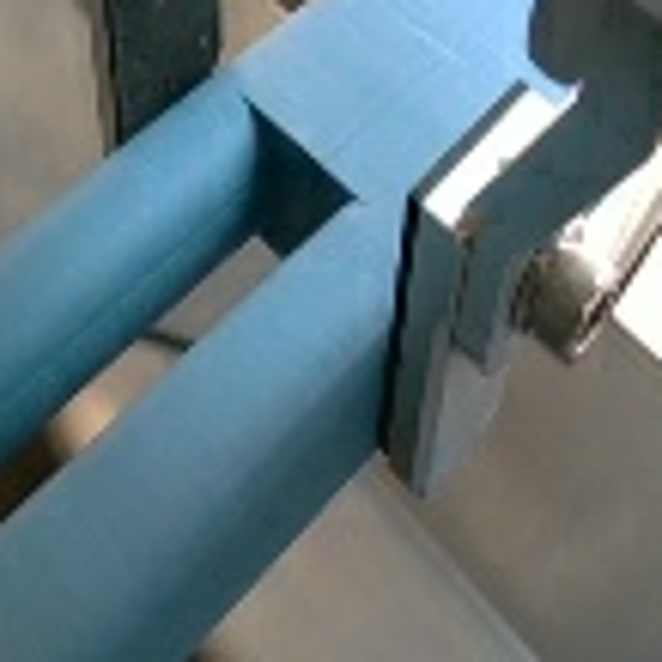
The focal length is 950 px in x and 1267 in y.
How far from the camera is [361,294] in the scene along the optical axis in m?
0.123

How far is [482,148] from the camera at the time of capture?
109 millimetres

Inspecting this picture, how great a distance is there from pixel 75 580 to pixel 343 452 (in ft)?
0.122

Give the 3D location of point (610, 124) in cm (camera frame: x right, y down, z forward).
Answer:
(2.9, -1.6, 10.6)

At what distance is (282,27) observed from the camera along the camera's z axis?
15.2cm

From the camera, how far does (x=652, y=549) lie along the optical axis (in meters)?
0.544

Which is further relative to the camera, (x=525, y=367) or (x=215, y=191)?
(x=525, y=367)

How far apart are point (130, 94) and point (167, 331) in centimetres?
36.6

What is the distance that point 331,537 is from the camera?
464mm

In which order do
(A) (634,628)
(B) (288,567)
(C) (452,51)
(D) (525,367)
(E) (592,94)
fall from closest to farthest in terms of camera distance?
(E) (592,94) → (C) (452,51) → (B) (288,567) → (A) (634,628) → (D) (525,367)

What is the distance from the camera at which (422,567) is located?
0.529 meters

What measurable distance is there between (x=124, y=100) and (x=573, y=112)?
7.0 centimetres

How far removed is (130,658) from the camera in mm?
101

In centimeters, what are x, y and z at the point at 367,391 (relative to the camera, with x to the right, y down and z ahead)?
(0.4, 0.6, 12.1)

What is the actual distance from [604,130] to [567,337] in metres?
0.020

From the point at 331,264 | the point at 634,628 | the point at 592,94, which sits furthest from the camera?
the point at 634,628

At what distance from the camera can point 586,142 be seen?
0.107 metres

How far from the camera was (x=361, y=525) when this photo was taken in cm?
51.2

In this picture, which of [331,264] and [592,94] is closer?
[592,94]

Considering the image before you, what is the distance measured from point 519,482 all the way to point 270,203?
0.451 meters

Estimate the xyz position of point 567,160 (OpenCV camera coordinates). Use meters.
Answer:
(0.025, -0.014, 0.107)

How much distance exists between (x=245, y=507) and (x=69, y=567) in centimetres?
2.1

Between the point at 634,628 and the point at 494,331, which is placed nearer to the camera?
the point at 494,331
